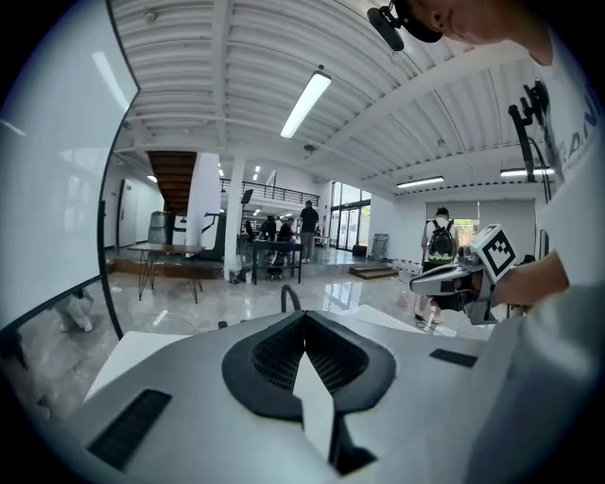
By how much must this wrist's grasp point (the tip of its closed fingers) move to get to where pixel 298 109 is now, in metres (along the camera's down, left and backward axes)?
(-1.654, 0.081, -1.256)

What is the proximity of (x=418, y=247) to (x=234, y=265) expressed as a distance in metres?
5.491

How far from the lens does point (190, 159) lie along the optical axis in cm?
262.0

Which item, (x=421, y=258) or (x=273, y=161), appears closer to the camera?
(x=273, y=161)

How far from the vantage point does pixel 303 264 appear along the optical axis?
363.0 cm

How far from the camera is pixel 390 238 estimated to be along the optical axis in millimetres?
5092

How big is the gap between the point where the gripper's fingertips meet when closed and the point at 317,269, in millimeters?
3739

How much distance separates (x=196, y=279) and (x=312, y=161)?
3.597m

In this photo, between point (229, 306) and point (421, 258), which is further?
point (421, 258)

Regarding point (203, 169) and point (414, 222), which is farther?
point (414, 222)

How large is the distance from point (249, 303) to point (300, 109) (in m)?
2.727

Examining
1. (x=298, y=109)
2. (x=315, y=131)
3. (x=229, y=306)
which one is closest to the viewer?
(x=298, y=109)

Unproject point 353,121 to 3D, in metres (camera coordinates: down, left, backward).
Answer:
(-1.850, -0.755, -1.762)

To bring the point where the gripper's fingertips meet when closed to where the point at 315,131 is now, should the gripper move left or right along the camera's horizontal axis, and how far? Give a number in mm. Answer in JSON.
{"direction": "right", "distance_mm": 192}

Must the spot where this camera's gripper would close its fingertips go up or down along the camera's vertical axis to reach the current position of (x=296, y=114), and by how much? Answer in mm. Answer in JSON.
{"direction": "up", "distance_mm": 1661}

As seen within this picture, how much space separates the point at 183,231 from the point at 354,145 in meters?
4.364

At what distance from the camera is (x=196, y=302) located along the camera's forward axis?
165.1cm

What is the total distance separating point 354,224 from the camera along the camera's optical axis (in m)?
5.556

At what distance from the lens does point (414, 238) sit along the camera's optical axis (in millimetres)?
4261

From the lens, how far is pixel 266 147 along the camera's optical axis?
9.147 ft

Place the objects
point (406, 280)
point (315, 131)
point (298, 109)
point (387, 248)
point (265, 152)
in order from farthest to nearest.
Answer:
point (387, 248) > point (406, 280) > point (265, 152) > point (315, 131) > point (298, 109)

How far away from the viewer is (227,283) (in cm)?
258.1

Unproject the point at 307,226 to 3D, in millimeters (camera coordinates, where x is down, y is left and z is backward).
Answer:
(-371, -89, -3640)

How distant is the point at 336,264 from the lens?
13.322 feet

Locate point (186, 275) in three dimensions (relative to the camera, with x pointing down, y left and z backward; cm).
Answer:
(71.2, 239.9, -238.9)

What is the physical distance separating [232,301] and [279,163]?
3.005 meters

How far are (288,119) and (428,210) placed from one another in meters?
5.109
